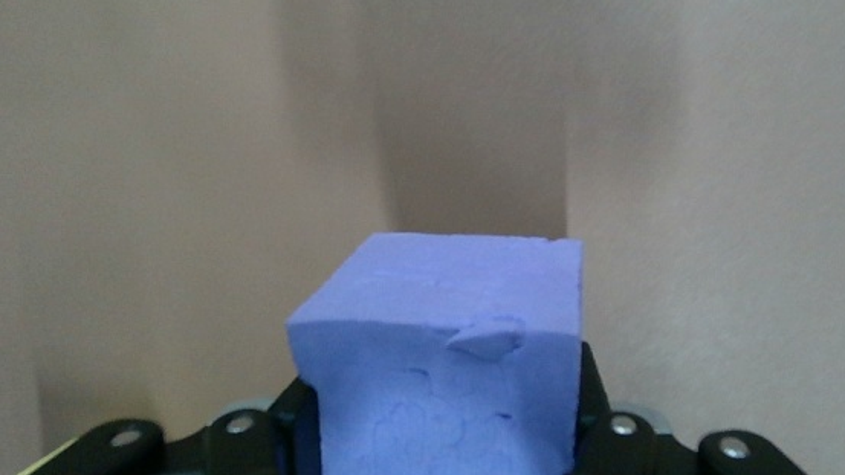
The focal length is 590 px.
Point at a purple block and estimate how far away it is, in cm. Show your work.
Position in the image: (436, 348)
Edge pixels: (304, 379), (578, 379)
Apparent size = 578 - 304 = 274 px
True size ~ 5.8 cm
Depth = focal length * true size / apparent size = 590 * 5.8 / 274 = 12.5 cm
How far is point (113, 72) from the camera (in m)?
0.247
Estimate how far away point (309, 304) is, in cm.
12.8
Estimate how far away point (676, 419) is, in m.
0.219
